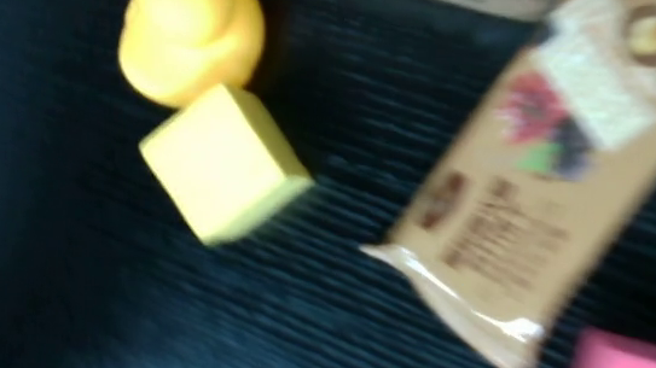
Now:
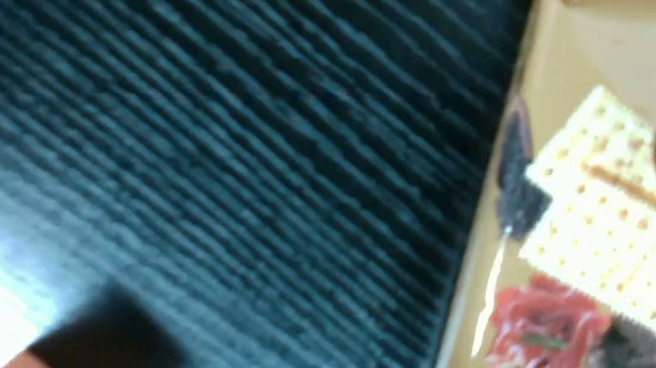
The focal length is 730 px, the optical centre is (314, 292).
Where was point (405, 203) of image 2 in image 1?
[324, 342]
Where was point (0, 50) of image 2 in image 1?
[123, 325]
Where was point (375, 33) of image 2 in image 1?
[283, 268]
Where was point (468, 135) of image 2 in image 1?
[342, 301]
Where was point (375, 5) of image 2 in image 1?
[279, 256]
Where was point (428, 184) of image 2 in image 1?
[332, 329]
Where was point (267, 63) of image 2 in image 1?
[240, 295]
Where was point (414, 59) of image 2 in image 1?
[305, 274]
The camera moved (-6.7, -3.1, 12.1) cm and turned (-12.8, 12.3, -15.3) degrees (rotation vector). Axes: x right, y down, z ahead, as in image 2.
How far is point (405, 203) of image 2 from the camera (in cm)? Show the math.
In image 1: (324, 342)
Lens distortion: small
With the camera's turn undone = (324, 342) rotated by (12.8, -12.3, 15.3) degrees = (174, 158)
Shift in x = 174 − 405 = -231 px
Pixels from centre = 174 − 314 = -140 px
Depth = (focal length × move right − pixels from centre × move ahead) ÷ shift = (730 × (-6.7) − (-140) × 12.1) ÷ (-231) = (-4891 − (-1694)) ÷ (-231) = -3197 ÷ (-231) = 13.8 cm
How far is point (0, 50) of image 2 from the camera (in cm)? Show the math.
In image 1: (123, 325)
Lens distortion: small
With the camera's turn undone = (123, 325) rotated by (12.8, -12.3, 15.3) degrees = (-42, 77)
Shift in x = -42 − 0 = -42 px
Pixels from centre = -42 − 314 = -356 px
Depth = (focal length × move right − pixels from centre × move ahead) ÷ shift = (730 × (-6.7) − (-356) × 12.1) ÷ (-42) = (-4891 − (-4307.6)) ÷ (-42) = -583.4 ÷ (-42) = 13.9 cm
